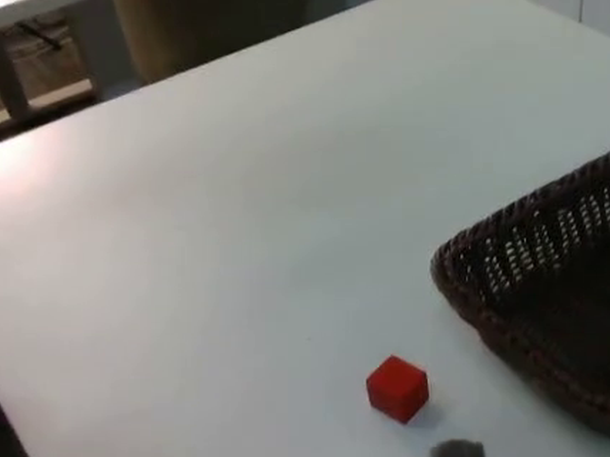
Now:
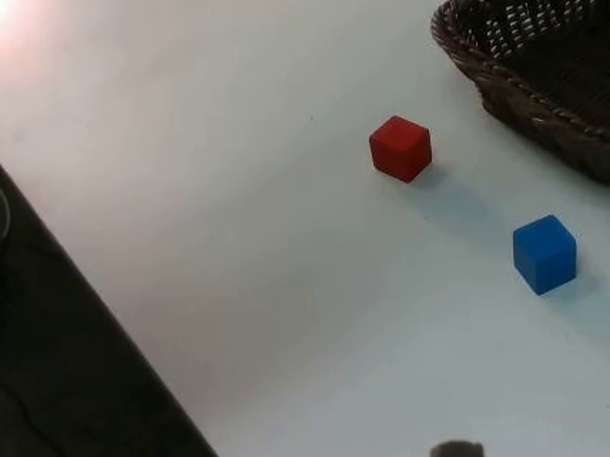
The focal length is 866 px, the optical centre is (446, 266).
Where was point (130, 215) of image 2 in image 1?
[118, 455]
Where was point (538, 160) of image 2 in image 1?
[536, 402]
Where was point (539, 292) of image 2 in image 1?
out of view
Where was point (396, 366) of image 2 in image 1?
out of view
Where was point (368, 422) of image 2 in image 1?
out of view
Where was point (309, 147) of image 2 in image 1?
[306, 379]
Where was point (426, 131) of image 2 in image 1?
[424, 374]
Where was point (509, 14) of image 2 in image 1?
[508, 250]
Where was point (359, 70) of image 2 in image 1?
[359, 291]
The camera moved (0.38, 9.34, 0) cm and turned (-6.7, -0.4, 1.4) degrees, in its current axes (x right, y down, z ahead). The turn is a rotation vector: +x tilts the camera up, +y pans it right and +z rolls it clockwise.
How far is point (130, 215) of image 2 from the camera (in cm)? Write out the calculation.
Same point in image 1: (118, 455)
Lens distortion: small
Without the rotation = (118, 455) rotated by (6.7, 0.4, -1.4) degrees = (134, 358)
Parallax in y = 358 − 215 = 143 px
Pixels from centre = 358 − 266 = 92 px
Depth = (focal length × move down − pixels from centre × move ahead) / parallax = (866 × 9.34 − 92 × 0) / 143 = (8088.44 − 0) / 143 = 8088.44 / 143 = 56.6 cm
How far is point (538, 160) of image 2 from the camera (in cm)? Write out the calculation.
Same point in image 1: (536, 402)
Lens distortion: small
Without the rotation = (536, 402) rotated by (6.7, 0.4, -1.4) degrees = (543, 297)
Parallax in y = 297 − 160 = 137 px
Pixels from centre = 297 − 266 = 31 px
Depth = (focal length × move down − pixels from centre × move ahead) / parallax = (866 × 9.34 − 31 × 0) / 137 = (8088.44 − 0) / 137 = 8088.44 / 137 = 59.0 cm
